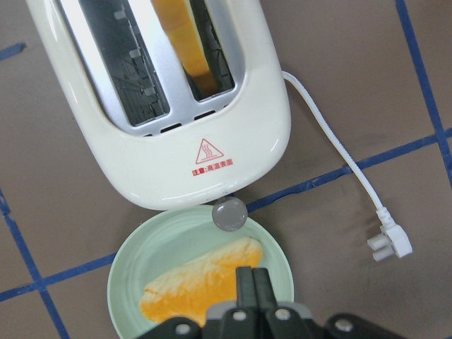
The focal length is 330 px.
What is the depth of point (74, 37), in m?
0.193
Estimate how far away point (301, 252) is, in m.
0.368
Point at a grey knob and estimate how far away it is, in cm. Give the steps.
Position in the image: (229, 213)
Endpoints: (212, 214), (246, 214)
Apparent size = 246 - 212 = 34 px
True size ≈ 2.3 cm
Distance = focal length × true size / apparent size = 330 × 2.3 / 34 = 22.3 cm
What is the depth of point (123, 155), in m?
0.195
